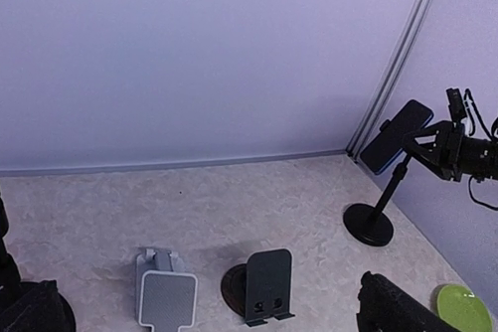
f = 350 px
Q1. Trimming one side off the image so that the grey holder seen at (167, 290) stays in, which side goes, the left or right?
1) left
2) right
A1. 2)

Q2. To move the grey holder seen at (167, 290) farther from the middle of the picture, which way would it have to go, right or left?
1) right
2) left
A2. 2)

